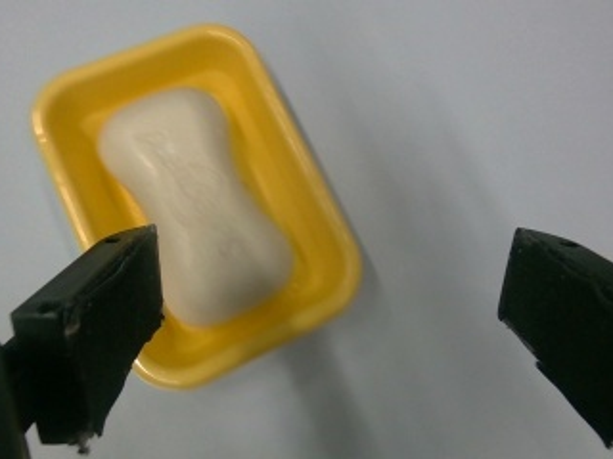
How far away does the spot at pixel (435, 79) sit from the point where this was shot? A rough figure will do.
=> about 0.22 m
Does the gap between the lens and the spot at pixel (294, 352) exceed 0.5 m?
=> no
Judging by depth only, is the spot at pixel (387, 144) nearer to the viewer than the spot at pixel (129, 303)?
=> no
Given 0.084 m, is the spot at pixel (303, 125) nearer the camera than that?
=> no
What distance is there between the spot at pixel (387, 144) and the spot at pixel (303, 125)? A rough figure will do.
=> about 0.04 m
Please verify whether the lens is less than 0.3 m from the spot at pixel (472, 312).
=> yes
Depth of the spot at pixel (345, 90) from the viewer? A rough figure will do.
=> about 0.21 m
